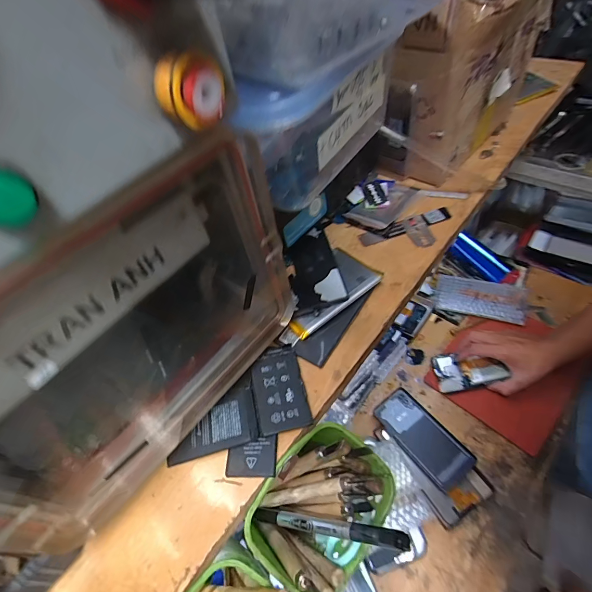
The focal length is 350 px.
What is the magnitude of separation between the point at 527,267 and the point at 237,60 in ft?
2.52

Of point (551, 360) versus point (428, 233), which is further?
point (551, 360)

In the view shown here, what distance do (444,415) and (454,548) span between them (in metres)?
0.19

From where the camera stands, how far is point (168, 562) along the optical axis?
0.21 meters

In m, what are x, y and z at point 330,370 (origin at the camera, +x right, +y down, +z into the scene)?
(0.027, 0.058, 0.274)

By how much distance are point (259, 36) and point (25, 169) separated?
135mm

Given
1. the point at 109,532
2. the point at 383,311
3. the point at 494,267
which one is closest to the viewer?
the point at 109,532

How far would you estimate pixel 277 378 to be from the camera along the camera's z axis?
0.27 metres

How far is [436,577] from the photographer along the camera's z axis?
0.47m

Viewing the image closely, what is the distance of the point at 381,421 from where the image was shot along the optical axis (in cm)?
60.3

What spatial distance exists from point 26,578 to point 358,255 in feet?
1.06

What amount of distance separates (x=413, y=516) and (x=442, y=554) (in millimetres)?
58

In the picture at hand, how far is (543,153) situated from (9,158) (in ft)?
2.59

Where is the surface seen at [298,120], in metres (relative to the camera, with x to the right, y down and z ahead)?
(0.001, -0.095, 0.188)

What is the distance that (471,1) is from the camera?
0.26 m

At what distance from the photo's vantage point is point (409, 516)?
0.50 meters

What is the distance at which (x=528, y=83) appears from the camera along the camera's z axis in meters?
0.46

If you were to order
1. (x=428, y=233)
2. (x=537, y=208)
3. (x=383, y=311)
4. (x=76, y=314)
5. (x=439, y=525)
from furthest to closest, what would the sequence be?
(x=537, y=208) > (x=439, y=525) > (x=428, y=233) > (x=383, y=311) > (x=76, y=314)

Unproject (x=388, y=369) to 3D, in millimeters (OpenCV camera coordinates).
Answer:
(177, 140, 661)

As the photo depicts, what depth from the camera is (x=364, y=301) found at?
30.0cm

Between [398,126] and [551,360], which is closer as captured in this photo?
[398,126]

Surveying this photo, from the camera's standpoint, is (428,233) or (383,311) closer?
(383,311)

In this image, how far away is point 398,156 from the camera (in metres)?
0.38
